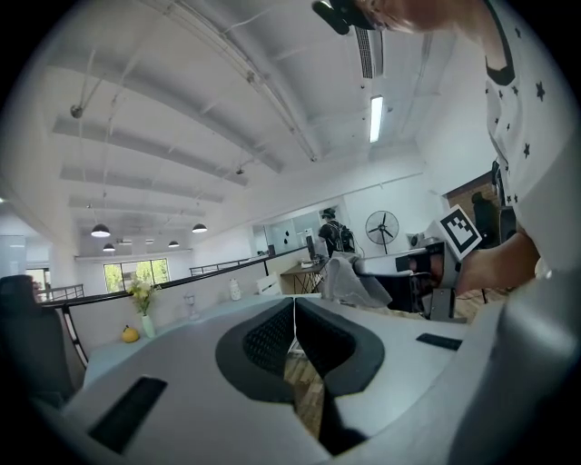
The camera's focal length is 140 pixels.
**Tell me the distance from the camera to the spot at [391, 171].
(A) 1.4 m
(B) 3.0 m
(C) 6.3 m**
(B) 3.0 m

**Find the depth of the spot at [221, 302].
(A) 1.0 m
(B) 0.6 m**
(A) 1.0 m

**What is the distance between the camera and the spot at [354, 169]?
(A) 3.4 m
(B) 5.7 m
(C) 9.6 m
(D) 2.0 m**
(A) 3.4 m

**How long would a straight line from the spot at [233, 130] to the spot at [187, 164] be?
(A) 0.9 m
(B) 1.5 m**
(B) 1.5 m

